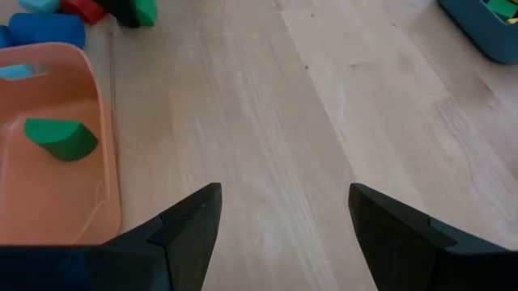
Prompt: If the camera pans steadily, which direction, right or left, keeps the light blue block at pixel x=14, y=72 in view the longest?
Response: Left.

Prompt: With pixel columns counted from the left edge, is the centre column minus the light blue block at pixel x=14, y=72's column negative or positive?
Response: Positive.

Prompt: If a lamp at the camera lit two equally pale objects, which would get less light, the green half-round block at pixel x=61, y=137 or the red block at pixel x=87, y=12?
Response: The red block.

